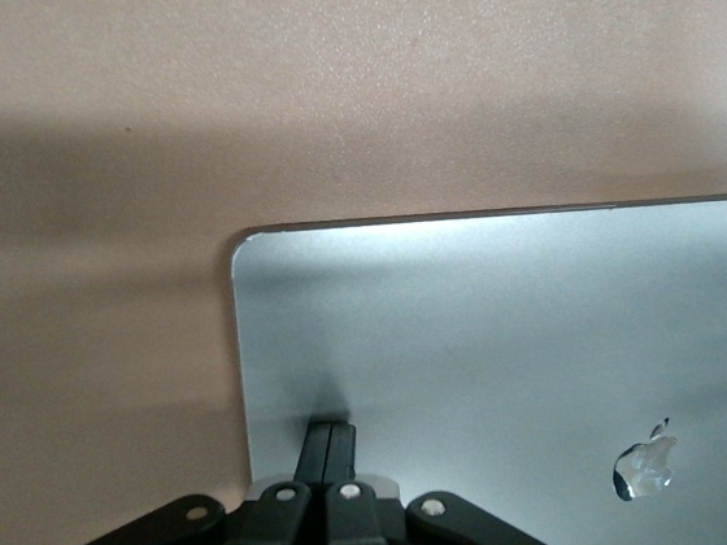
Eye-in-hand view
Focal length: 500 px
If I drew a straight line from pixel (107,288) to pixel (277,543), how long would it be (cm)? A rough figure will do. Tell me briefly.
Straight-line distance, pixel (107,288) to pixel (277,543): 8 cm.
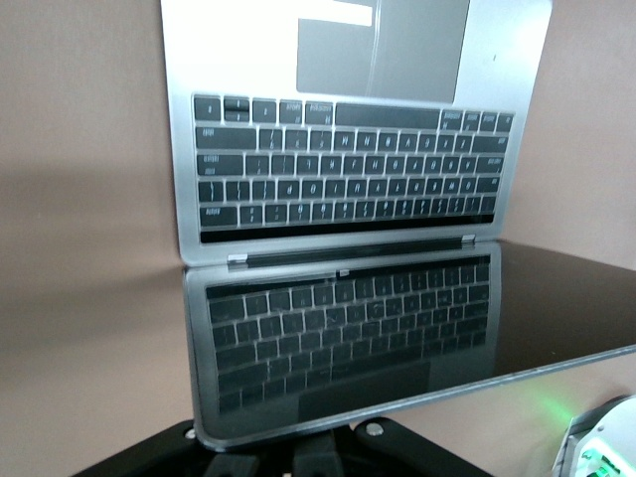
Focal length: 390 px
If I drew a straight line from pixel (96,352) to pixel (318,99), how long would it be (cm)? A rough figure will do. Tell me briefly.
Straight-line distance, pixel (96,352) to pixel (318,99): 25 cm.
